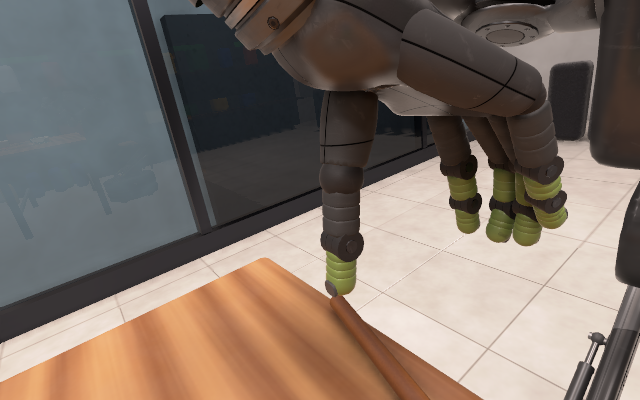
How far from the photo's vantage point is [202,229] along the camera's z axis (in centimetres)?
219.3

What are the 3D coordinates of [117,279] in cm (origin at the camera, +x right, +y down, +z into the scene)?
(-116.7, 45.8, 191.8)

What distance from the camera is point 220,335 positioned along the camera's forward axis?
1.074 feet

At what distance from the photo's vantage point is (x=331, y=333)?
1.012 feet

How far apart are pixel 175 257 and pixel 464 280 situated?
5.515 ft

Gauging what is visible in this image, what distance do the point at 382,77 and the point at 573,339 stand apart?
1.491 metres

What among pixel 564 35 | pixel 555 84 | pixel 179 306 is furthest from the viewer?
pixel 564 35

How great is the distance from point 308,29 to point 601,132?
30.0 cm

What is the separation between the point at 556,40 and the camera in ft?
13.692

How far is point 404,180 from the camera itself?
3.058 metres

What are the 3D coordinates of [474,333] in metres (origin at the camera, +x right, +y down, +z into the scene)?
(0.594, 0.513, 1.278)

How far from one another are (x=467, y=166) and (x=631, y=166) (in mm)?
190

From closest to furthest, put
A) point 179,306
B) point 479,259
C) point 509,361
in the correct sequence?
point 179,306
point 509,361
point 479,259

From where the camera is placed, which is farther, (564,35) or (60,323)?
(564,35)

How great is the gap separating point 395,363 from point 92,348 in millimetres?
301

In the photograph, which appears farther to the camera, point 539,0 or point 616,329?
point 616,329

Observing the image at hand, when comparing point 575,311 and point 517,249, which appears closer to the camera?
point 575,311

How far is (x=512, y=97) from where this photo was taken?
122 mm

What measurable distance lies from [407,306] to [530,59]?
4.511m

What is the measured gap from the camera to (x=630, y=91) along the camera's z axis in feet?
0.835

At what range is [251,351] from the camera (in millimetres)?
302

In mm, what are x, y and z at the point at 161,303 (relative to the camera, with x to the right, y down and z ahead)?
(-844, 551, 1771)

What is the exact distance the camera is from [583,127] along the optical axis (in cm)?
335.1
